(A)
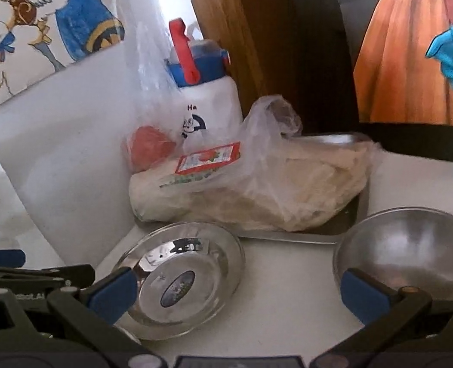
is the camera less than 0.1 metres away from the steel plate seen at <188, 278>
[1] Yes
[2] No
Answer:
2
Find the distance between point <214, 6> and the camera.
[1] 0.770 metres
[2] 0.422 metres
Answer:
2
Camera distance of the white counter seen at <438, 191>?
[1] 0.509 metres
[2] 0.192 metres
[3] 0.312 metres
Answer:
3
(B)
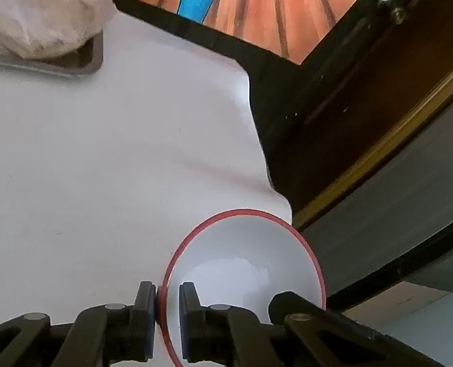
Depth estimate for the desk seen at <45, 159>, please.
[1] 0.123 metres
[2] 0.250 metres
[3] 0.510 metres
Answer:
2
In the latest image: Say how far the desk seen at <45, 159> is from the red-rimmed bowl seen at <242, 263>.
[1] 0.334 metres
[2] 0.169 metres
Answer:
2
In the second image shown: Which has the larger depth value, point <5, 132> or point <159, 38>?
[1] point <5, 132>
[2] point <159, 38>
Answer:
2
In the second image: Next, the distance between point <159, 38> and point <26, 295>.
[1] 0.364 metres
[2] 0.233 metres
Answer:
1
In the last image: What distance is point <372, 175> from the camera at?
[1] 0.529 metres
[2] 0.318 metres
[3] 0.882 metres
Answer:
3
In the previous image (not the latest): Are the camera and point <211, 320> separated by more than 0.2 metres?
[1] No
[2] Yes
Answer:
2
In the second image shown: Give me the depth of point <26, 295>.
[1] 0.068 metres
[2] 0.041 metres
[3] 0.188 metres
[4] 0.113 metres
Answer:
3
